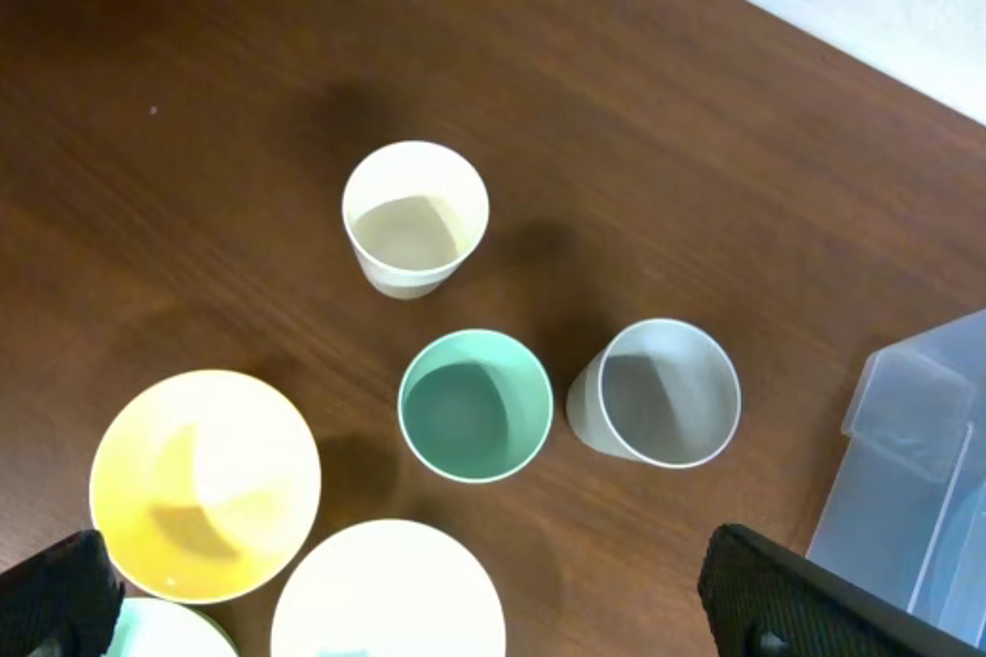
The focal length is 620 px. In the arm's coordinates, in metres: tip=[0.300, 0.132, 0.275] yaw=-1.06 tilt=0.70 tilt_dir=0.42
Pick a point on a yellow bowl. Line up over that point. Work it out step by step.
Yellow bowl: pixel (206, 481)
Spot straight below the gripper: (375, 511)
Gap right in the picture: about -0.101 m
Gap up in the picture: about 0.016 m
Picture right, in the arm's axes = (cos(yaw), sin(yaw)) = (cos(-1.06), sin(-1.06)) = (0.489, -0.872)
Picture up, in the arm's axes = (-sin(yaw), cos(yaw)) = (0.872, 0.489)
Move = gap right * picture right + gap up * picture up = -0.101 * (0.489, -0.872) + 0.016 * (0.872, 0.489) = (-0.035, 0.096) m
New position = tip + move = (0.300, 0.132) + (-0.035, 0.096) = (0.265, 0.228) m
Distance to move = sqrt((-0.035)^2 + 0.096^2) = 0.102 m
Lined up already (within 0.02 m)? 0.102 >= 0.02, so no
